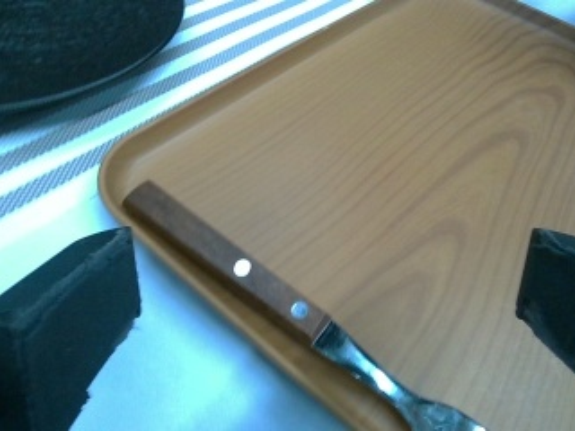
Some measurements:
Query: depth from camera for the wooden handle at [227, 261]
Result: 15.5 centimetres.
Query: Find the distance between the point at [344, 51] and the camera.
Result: 27.2 centimetres.
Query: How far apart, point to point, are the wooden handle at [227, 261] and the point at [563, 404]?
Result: 14.1 centimetres.
